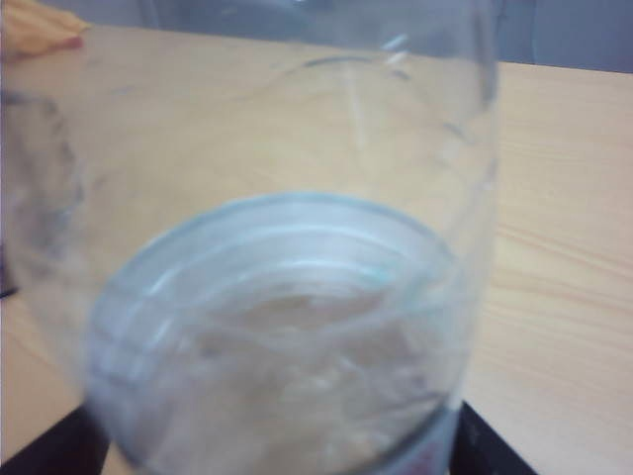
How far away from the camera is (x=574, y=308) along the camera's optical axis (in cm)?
23.8

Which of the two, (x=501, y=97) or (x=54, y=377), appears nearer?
(x=54, y=377)

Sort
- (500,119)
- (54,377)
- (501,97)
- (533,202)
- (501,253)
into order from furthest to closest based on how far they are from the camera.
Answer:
(501,97), (500,119), (533,202), (501,253), (54,377)

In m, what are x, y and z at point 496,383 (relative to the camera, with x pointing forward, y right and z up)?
(0.205, 0.079, -0.067)

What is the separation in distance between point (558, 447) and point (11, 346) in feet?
0.878

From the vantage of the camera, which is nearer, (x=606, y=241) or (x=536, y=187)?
(x=606, y=241)

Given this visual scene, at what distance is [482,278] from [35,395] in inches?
9.41

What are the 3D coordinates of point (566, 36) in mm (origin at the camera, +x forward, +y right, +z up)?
(1456, 787, 645)

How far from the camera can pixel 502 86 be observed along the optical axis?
496 millimetres

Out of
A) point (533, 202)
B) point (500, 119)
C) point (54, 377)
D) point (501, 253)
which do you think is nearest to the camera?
point (54, 377)

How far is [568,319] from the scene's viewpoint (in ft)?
0.760

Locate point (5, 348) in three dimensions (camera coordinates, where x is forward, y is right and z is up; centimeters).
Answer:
(23.9, -16.8, -6.0)

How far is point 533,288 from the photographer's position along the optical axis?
0.822ft

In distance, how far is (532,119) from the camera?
16.74 inches

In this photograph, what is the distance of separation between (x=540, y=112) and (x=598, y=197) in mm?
152

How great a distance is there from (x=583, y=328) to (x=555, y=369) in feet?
0.109

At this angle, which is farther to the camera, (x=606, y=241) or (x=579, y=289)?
(x=606, y=241)

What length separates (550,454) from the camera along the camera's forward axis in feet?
0.583

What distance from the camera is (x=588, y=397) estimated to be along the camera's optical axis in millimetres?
196

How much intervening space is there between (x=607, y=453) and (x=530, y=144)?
0.273m

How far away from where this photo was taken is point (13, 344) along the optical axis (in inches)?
9.49

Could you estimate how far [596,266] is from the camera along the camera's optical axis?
0.262 m

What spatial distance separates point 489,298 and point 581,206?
0.391 feet
